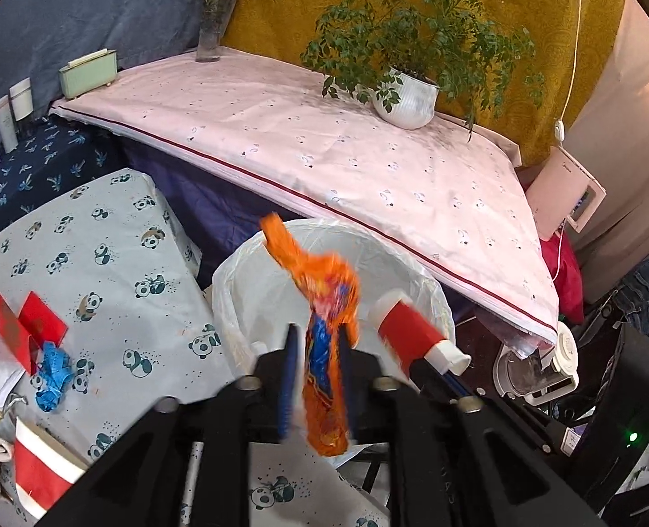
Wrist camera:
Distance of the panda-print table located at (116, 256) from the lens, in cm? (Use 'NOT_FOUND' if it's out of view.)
25.0 centimeters
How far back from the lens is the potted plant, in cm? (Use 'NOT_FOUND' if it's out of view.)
52.3 centimeters
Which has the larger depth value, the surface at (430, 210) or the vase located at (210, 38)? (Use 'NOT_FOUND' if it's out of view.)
the vase located at (210, 38)
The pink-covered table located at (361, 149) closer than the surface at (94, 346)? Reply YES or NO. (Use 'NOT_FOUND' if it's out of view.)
NO
